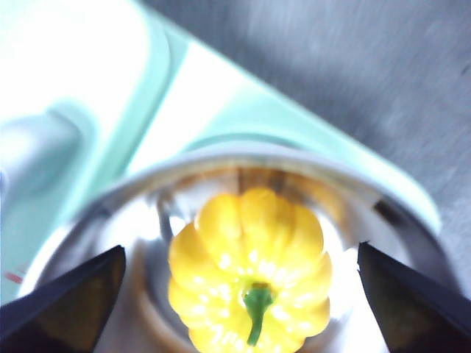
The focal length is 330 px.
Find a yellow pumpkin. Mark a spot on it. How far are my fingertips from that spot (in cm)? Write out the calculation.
Where the fingertips would meet: at (244, 255), depth ≈ 12.3 cm
Yellow pumpkin: at (250, 268), depth ≈ 13.7 cm
Ahead = object depth − fingertip depth = 13.7 − 12.3 = 1.4 cm
Right of the fingertips ≈ 0.3 cm
Down from the fingertips ≈ 0.9 cm
Distance = √(ahead² + right² + down²) = √(1.4² + 0.3² + 0.9²) = 1.7 cm
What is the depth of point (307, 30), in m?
0.224
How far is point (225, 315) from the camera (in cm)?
14.1
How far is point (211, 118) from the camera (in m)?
0.178
